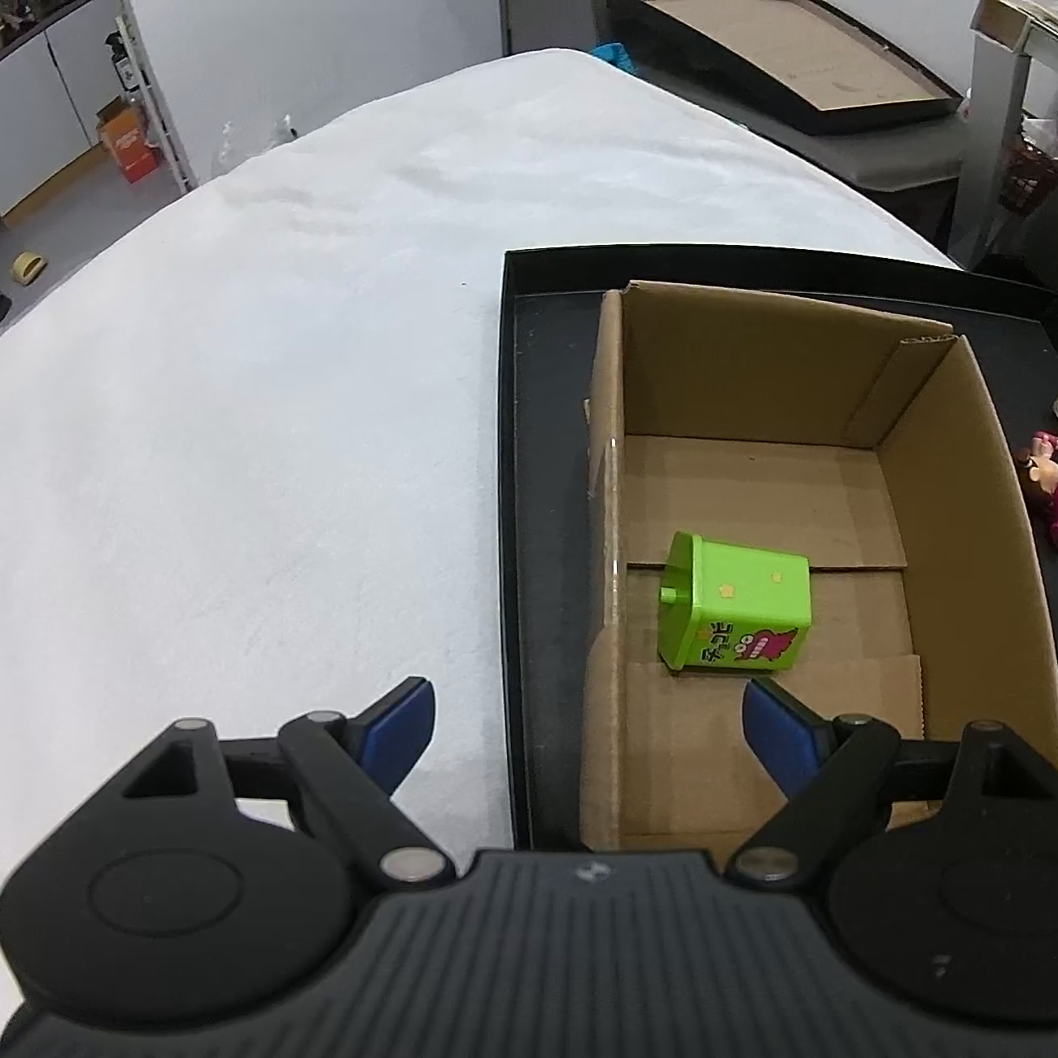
[request] Of the two upright gridlines in a rule-of-thirds overlay, which one, left or right, is closer to the green toy bin @ <732, 607>?
[reply] Right
[request] If the cardboard box @ <761, 391> were knocked straight sideways toward the farther of the photo's left and right edges, which edge would it head for, right or left?
[reply] Left
